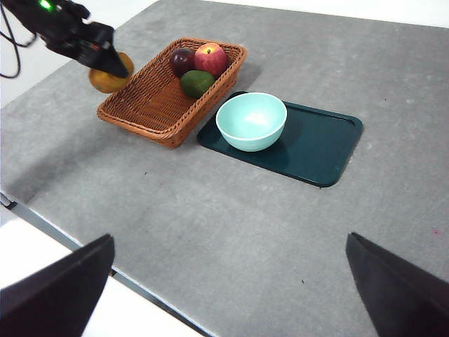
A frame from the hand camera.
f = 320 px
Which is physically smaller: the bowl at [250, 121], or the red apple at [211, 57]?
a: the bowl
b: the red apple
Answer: b
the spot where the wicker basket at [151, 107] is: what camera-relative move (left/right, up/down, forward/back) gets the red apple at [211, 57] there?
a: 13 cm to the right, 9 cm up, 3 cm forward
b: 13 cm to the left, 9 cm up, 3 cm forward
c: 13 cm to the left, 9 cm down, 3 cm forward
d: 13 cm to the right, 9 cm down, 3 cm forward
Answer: c
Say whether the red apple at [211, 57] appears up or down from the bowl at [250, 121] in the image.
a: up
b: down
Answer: a
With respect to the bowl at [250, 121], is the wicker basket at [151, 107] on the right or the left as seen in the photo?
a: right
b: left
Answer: b
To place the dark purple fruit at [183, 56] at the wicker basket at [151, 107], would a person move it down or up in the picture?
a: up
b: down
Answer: b
